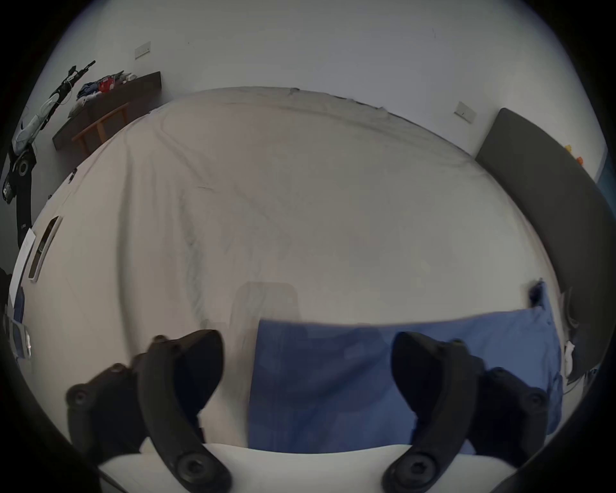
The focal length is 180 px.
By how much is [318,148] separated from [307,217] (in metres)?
0.18

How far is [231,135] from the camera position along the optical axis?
0.29 metres

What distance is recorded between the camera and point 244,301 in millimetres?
127

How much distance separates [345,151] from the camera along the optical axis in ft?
0.99

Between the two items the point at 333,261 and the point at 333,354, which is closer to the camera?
the point at 333,354

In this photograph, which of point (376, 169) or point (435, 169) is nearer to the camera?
point (376, 169)

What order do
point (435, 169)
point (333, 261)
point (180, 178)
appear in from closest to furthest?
point (333, 261), point (180, 178), point (435, 169)

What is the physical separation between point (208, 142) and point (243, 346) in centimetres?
33.6

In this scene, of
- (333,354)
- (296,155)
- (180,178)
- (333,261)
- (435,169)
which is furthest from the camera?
(435,169)

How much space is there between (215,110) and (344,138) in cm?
40.6

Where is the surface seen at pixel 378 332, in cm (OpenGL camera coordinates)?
(5.5, -6.7, -12.7)

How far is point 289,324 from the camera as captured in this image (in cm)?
12.2

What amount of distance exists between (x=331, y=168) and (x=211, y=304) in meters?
0.24

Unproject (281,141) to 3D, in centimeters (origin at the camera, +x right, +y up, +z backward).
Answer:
(-4.7, 19.1, -29.2)

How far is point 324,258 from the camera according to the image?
0.16 meters

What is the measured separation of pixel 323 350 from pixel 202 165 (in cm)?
27.3

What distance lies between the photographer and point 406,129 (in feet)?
1.90

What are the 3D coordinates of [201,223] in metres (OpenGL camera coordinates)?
(-0.107, 0.024, -0.162)

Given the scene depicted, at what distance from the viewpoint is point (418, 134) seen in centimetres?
57.3

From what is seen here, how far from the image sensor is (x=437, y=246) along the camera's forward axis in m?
0.20

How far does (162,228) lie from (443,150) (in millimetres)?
890

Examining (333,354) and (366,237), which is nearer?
(333,354)

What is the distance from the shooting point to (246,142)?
0.906 feet
